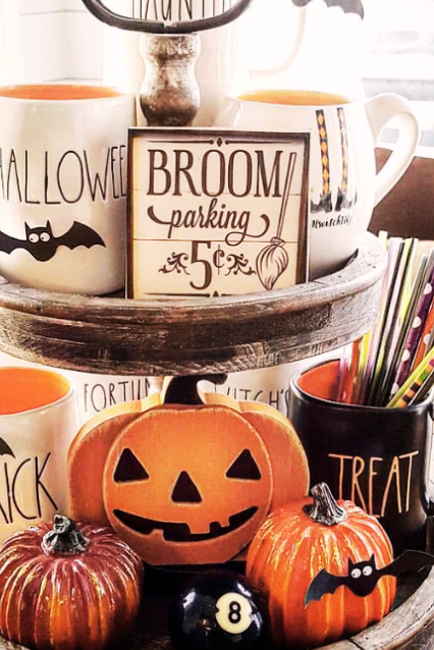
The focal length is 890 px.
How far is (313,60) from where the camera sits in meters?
2.42

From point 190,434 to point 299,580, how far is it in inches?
5.5

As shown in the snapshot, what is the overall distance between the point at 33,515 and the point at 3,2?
2.41 m

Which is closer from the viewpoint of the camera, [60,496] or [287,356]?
[287,356]

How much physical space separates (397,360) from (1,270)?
1.05 feet

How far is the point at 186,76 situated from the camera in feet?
2.09

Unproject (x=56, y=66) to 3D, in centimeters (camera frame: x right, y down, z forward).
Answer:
(-54, -87, 296)

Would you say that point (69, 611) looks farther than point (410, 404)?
No

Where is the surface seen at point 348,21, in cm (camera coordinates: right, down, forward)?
(34, -78, 228)

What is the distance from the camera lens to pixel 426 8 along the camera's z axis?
225 centimetres

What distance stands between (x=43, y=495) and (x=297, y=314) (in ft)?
0.82

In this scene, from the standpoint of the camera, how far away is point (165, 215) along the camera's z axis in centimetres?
59

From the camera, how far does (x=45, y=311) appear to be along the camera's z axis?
1.86 ft

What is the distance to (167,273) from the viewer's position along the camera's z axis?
59 cm

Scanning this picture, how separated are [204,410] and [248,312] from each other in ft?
0.46

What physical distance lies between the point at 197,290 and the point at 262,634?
0.23 m

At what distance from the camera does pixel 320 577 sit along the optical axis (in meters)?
0.58

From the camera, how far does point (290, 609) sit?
59cm

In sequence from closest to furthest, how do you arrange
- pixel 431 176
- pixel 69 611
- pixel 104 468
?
pixel 69 611, pixel 104 468, pixel 431 176

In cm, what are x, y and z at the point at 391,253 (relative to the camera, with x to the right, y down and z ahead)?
(14, -6, 73)

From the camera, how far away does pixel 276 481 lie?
70 centimetres

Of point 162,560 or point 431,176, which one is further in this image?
point 431,176

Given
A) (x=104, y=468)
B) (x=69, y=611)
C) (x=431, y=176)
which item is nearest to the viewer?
(x=69, y=611)
